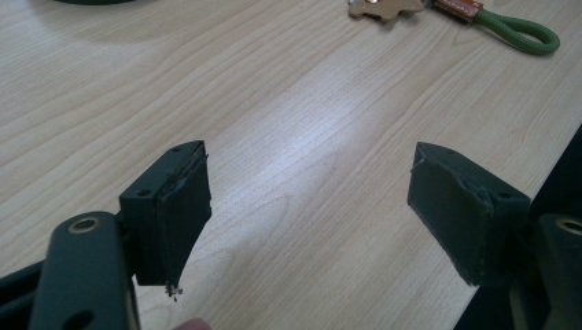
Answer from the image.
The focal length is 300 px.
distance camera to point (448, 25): 9.4 in
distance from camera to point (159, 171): 3.3 in
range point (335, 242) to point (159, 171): 4.0 in
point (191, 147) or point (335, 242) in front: point (191, 147)
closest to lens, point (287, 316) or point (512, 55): point (287, 316)
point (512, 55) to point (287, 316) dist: 9.8 in
